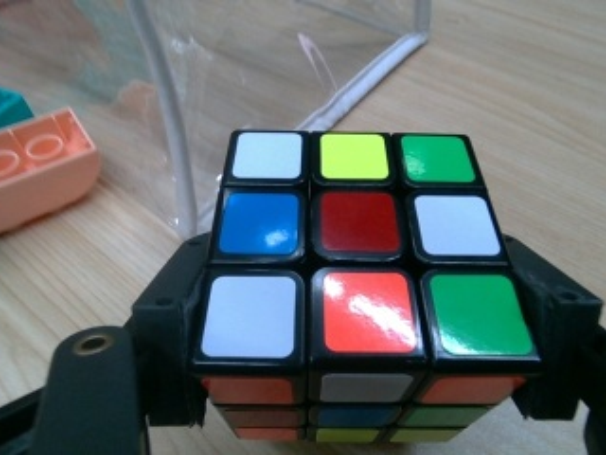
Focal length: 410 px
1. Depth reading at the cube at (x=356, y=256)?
Around 72 millimetres.
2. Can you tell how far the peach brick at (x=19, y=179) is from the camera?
Around 147 millimetres.
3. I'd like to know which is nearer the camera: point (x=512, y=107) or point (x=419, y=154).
Point (x=419, y=154).
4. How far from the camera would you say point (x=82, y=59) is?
Around 235 millimetres.
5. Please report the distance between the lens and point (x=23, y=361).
Around 132 millimetres.
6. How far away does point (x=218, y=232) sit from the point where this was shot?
Around 77 millimetres.
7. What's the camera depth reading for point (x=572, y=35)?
Around 271 millimetres.
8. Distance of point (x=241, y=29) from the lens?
Around 261 millimetres.
